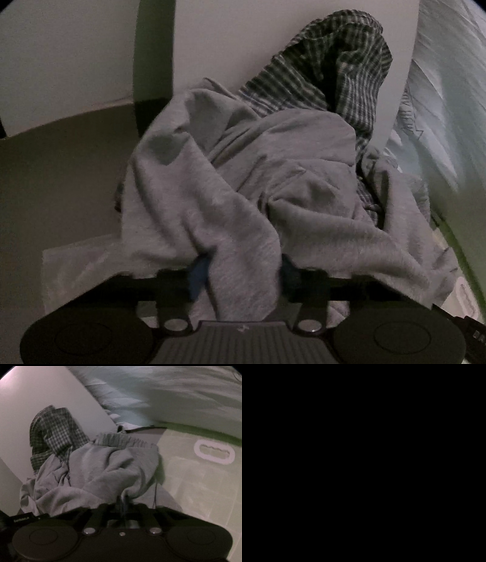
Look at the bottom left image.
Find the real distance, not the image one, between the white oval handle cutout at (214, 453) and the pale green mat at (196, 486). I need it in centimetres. 9cm
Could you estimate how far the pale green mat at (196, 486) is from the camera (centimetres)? 17cm
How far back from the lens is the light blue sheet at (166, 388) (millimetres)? 180mm
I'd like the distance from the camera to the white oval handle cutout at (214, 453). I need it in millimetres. 175mm
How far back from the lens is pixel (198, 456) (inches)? 8in
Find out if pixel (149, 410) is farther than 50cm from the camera no
